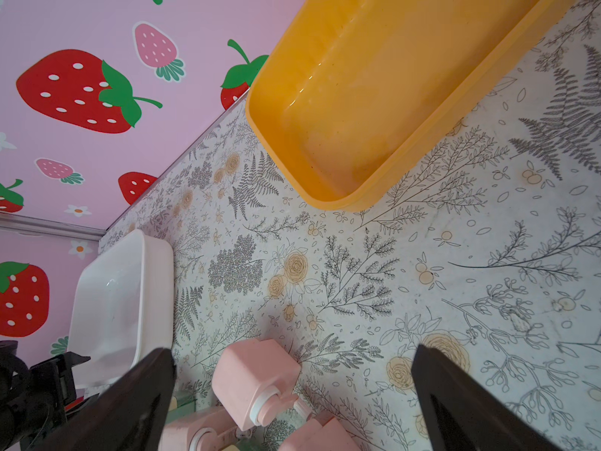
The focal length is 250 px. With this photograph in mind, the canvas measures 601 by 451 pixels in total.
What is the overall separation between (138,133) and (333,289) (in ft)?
1.78

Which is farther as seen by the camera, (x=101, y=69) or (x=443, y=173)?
(x=101, y=69)

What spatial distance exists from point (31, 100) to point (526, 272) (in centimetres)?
75.6

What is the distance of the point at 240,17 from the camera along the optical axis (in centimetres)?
41.0

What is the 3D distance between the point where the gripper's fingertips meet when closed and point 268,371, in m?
0.20

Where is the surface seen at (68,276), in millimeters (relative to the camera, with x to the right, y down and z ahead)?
(-696, 143, 736)

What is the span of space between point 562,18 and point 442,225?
7.75 inches

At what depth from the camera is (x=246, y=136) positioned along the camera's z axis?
45.8cm

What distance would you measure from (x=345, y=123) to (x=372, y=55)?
0.294 feet

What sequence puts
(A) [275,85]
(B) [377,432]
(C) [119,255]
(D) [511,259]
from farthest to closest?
(C) [119,255]
(A) [275,85]
(B) [377,432]
(D) [511,259]

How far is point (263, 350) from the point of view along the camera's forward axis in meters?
0.30

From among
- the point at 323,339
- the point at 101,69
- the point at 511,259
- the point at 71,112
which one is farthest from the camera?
the point at 71,112

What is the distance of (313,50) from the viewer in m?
0.36

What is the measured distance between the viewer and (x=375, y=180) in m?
0.22

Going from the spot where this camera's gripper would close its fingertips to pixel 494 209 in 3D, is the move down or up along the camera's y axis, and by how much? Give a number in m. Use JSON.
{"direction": "up", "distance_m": 0.062}

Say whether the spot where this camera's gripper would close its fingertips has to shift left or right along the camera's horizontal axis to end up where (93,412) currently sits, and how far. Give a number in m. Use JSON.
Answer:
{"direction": "left", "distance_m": 0.051}

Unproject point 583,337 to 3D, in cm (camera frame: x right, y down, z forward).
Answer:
(20.1, 7.4, 18.9)

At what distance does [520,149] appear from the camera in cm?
22.9

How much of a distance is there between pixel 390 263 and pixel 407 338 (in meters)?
0.07

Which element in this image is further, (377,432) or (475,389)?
(377,432)

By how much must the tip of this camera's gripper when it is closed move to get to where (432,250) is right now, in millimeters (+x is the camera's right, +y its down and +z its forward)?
(132, -26, 157)

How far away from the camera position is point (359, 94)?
0.33m

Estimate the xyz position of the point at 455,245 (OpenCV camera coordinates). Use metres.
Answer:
(0.145, 0.017, 0.243)

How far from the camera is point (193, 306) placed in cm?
45.4

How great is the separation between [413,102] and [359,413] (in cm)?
31.8

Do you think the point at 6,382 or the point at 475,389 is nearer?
the point at 475,389

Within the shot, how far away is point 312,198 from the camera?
0.26 metres
